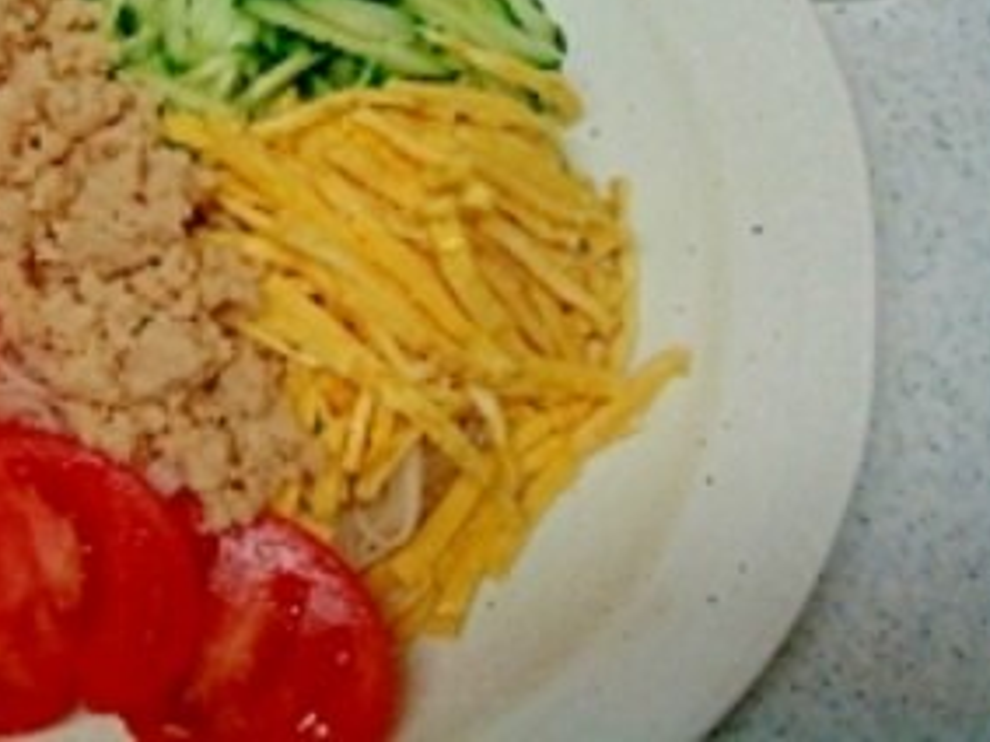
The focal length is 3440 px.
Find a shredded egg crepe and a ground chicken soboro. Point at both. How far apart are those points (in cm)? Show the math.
Shredded egg crepe: at (435, 320), depth ≈ 59.2 cm
Ground chicken soboro: at (89, 215), depth ≈ 58.8 cm
Gap in the image plane ≈ 6.2 cm
Depth gap = 59.2 - 58.8 = 0.4 cm
Straight-line distance = √(gap in the image plane² + depth gap²) = √(6.2² + 0.4²) = 6.2 cm
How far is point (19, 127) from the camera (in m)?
0.597
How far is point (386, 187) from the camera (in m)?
0.600
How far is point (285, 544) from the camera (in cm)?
57.2
